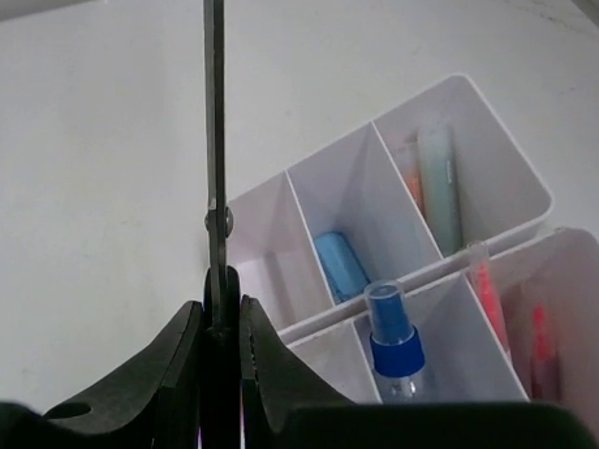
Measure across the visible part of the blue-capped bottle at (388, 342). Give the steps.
Real size ≈ 2.2 cm
Edges: (370, 345), (419, 339)
Size in the image = √((419 − 370)² + (345 − 339)²) = 49 px
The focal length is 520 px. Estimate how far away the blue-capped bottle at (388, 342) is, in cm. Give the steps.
Depth = focal length × real size ÷ size in the image = 520 × 2.2 ÷ 49 = 23.3 cm
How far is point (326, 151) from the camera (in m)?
0.293
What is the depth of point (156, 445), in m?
0.069
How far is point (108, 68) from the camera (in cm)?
51.1
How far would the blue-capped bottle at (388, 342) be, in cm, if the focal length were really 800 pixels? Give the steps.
Depth = focal length × real size ÷ size in the image = 800 × 2.2 ÷ 49 = 35.9 cm
